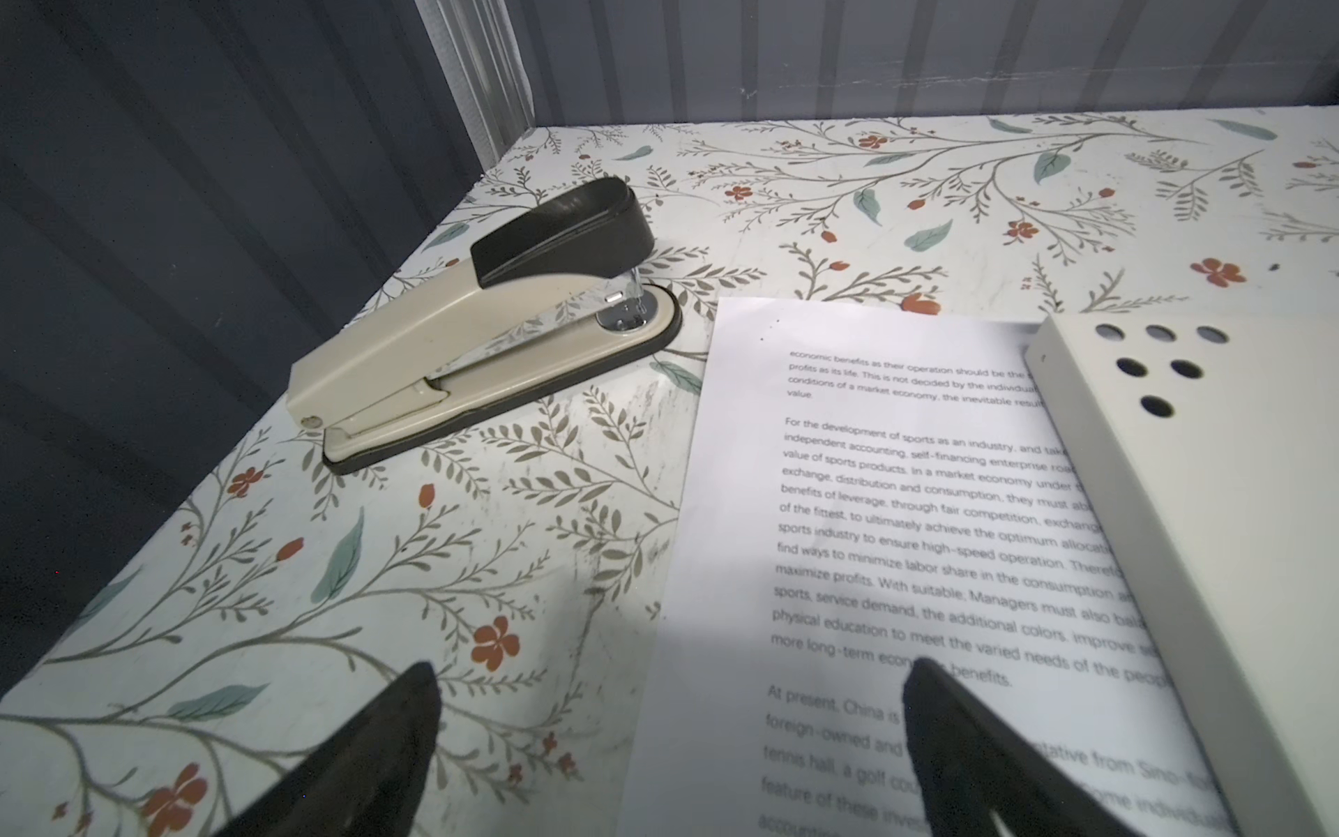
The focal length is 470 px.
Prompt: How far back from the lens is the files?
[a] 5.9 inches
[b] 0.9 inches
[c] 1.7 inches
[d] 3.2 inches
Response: [a] 5.9 inches

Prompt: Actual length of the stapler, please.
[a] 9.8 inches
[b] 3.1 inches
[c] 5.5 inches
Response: [c] 5.5 inches

